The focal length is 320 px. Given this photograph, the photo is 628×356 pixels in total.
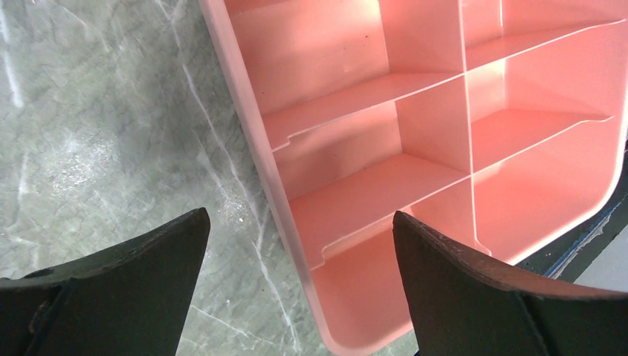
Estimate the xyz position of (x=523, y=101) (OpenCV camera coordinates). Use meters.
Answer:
(0.169, -0.063, 0.255)

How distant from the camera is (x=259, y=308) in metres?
0.236

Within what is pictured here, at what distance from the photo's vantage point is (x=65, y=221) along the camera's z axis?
172 millimetres

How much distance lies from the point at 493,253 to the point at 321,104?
0.145 metres

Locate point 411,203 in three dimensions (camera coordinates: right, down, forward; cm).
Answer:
(5.4, 1.3, 17.7)

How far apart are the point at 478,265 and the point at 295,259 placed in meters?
0.075

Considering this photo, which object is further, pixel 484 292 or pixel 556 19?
pixel 556 19

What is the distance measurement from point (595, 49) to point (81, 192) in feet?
1.044

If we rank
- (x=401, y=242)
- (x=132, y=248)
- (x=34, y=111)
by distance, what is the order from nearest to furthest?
1. (x=132, y=248)
2. (x=401, y=242)
3. (x=34, y=111)

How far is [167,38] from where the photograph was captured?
0.167 m

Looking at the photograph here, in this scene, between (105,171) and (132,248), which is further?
(105,171)

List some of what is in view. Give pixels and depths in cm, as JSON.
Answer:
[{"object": "tray wall", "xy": [262, 151], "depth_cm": 11.7}]

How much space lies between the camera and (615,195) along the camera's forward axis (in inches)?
15.29

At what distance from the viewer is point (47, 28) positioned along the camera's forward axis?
0.148 metres

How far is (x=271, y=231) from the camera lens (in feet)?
0.730

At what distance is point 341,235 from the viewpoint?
0.544ft

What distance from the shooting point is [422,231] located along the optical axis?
0.113m

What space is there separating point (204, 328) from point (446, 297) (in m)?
0.189
